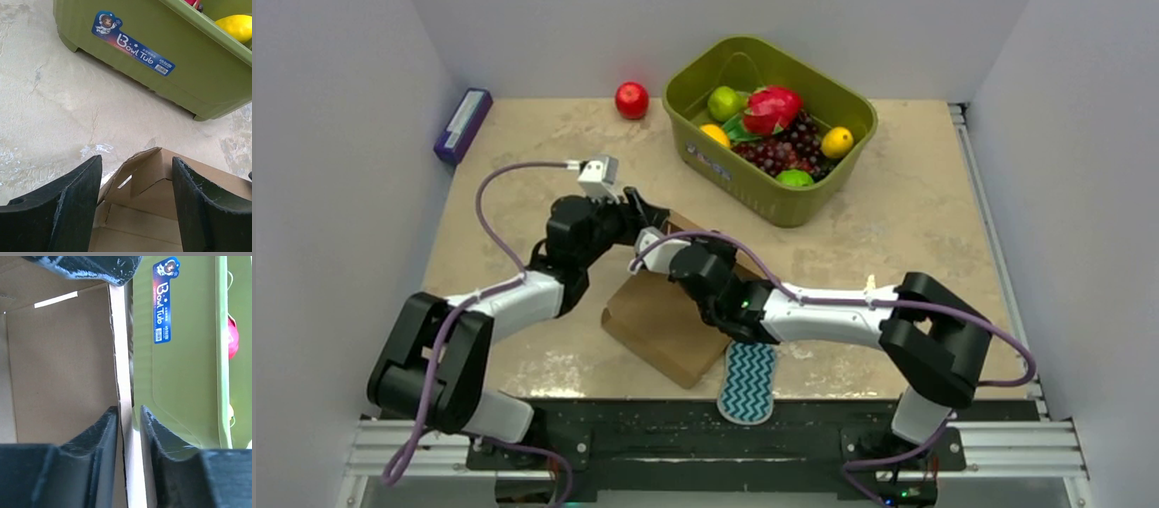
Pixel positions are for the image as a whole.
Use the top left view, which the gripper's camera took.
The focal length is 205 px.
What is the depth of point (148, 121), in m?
0.337
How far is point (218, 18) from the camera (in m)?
0.451
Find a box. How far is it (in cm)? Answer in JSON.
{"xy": [149, 178], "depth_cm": 16.1}
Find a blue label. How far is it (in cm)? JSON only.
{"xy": [134, 45], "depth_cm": 26.8}
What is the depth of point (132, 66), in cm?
30.4
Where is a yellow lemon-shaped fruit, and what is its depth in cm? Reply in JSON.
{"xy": [239, 26], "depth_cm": 38.9}
